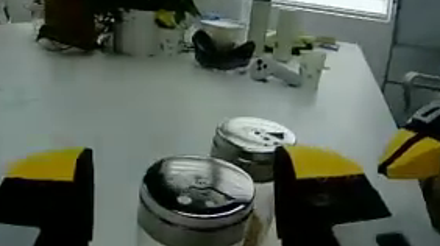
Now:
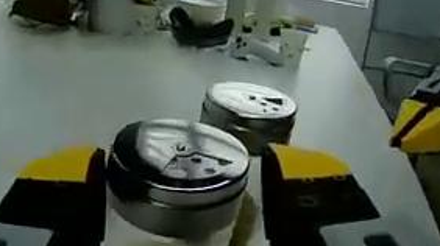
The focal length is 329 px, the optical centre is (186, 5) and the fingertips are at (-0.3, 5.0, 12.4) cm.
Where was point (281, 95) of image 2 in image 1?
[283, 129]
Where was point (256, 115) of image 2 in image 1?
[259, 150]
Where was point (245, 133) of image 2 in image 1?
[249, 165]
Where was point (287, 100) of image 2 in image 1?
[288, 133]
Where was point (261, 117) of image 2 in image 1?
[263, 151]
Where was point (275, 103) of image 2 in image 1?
[277, 137]
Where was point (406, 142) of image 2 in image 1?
[392, 169]
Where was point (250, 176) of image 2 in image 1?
[257, 199]
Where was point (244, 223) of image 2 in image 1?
[251, 238]
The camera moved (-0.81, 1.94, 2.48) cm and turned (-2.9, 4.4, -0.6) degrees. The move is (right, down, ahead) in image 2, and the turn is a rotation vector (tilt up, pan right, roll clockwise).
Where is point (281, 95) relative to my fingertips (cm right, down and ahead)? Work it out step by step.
In image 1: (283, 129)
Lens distortion: too large to triangulate
Depth ≈ 18.5 cm
Right of the camera ≈ 5.6 cm
Down from the camera ≈ 5.4 cm
Offset = (right, down, depth) − fingertips = (5.6, 5.4, 18.5) − (-0.3, 5.0, 12.4) = (5.9, 0.4, 6.1) cm
Between the fingers? no
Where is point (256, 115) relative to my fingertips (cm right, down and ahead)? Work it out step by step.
In image 1: (259, 150)
Lens distortion: too large to triangulate
Depth ≈ 15.5 cm
Right of the camera ≈ 3.5 cm
Down from the camera ≈ 5.5 cm
Offset = (right, down, depth) − fingertips = (3.5, 5.5, 15.5) − (-0.3, 5.0, 12.4) = (3.8, 0.5, 3.1) cm
Between the fingers? no
